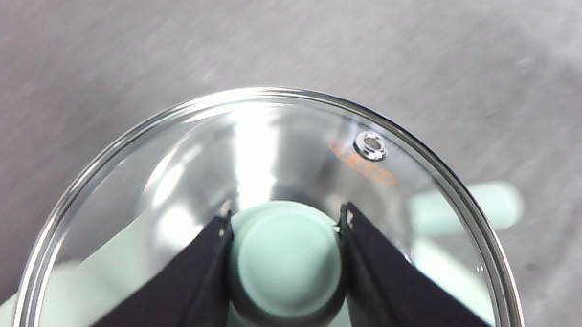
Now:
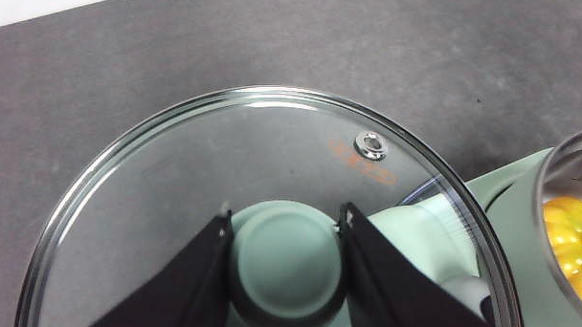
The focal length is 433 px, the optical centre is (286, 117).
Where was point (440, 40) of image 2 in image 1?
[140, 49]
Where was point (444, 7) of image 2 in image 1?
[141, 11]
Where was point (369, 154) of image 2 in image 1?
moved
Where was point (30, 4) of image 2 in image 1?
out of view
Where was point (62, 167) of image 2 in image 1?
out of view
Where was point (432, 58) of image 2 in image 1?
[133, 71]
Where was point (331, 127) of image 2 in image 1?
moved
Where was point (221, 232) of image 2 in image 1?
on the gripper
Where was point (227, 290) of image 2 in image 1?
on the gripper
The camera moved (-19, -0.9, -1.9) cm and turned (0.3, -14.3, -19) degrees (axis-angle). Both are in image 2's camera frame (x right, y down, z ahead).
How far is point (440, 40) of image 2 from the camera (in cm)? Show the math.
In image 1: (140, 49)
Lens distortion: small
With the camera's turn undone = (140, 49) rotated by (-0.3, 14.3, 19) degrees = (279, 30)
Shift in x = 279 − 440 = -161 px
Pixels from centre = 279 − 286 = -7 px
Depth = (focal length × move right − pixels from centre × move ahead) ÷ shift = (433 × (-19) − (-7) × (-1.9)) ÷ (-161) = (-8227 − 13.3) ÷ (-161) = -8240.3 ÷ (-161) = 51.2 cm
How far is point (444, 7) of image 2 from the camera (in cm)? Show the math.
In image 1: (141, 11)
Lens distortion: small
With the camera's turn undone = (141, 11) rotated by (-0.3, 14.3, 19) degrees = (292, -5)
Shift in x = 292 − 444 = -152 px
Pixels from centre = 292 − 286 = 6 px
Depth = (focal length × move right − pixels from centre × move ahead) ÷ shift = (433 × (-19) − 6 × (-1.9)) ÷ (-152) = (-8227 − (-11.4)) ÷ (-152) = -8215.6 ÷ (-152) = 54.1 cm
